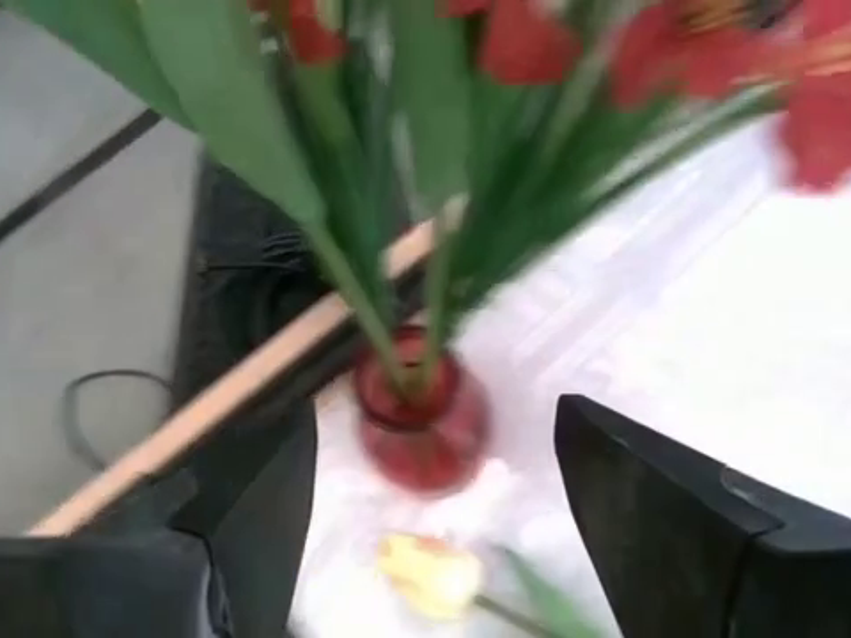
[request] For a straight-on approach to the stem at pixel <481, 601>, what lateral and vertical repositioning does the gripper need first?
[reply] 3.8 cm right; 17.1 cm down.
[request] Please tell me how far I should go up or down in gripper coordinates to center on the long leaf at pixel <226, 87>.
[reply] 6.1 cm up.
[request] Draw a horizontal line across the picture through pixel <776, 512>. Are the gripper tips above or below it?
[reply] Above.
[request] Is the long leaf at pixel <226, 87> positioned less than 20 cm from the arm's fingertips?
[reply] Yes.
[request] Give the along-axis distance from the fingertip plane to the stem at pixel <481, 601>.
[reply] 12.4 cm.
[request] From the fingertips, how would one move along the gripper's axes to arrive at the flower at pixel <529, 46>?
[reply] 1.7 cm right; 6.8 cm up; 2.2 cm forward.
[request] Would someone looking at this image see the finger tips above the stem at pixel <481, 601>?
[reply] Yes.
